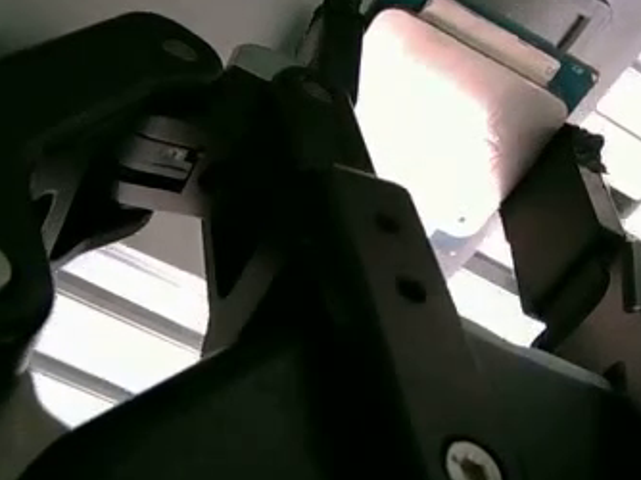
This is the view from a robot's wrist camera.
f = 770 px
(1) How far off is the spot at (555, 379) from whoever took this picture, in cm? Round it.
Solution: 9 cm
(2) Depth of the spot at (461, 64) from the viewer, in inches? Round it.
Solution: 5 in
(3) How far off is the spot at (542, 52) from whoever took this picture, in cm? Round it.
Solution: 13 cm
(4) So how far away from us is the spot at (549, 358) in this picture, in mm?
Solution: 92 mm
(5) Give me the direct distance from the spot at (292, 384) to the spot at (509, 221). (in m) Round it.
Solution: 0.09 m
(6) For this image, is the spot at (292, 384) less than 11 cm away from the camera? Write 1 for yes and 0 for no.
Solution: 1
